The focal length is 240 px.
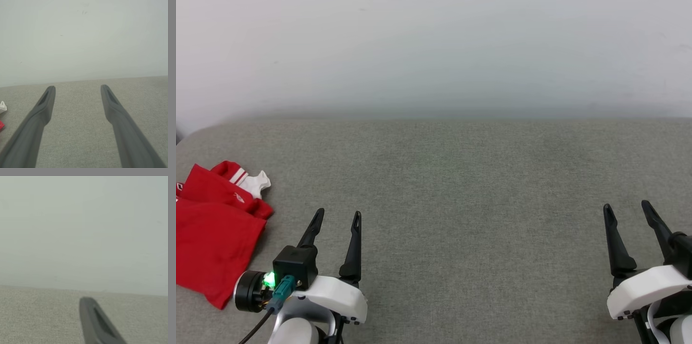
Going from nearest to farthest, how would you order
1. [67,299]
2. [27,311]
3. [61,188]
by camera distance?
[27,311]
[67,299]
[61,188]

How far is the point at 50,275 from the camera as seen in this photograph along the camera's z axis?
0.610 meters

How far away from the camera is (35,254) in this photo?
58.7 centimetres

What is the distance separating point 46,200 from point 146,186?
0.209 m

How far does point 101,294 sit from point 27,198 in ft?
0.871

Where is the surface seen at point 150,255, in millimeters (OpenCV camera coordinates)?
(149, -8, 615)

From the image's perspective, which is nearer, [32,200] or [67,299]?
[67,299]

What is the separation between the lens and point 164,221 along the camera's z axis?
0.588 m

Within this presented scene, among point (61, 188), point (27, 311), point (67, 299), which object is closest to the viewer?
point (27, 311)

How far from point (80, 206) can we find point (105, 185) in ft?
0.210

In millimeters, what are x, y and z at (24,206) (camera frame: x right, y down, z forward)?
(-134, -121, 544)

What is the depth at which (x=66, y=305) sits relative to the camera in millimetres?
397

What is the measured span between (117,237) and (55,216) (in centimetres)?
14.9

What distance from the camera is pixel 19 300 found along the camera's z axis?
39.4cm

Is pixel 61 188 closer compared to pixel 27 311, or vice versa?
pixel 27 311

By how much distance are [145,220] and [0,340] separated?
0.422 meters

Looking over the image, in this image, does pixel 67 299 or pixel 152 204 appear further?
pixel 152 204

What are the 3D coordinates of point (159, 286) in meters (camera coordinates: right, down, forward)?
(0.182, 0.069, 0.648)

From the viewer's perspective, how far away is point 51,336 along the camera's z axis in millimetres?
313

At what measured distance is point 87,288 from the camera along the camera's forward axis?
63.4 centimetres

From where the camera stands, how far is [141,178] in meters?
0.551

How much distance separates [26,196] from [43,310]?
283 millimetres

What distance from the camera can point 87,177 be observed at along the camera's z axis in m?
0.538
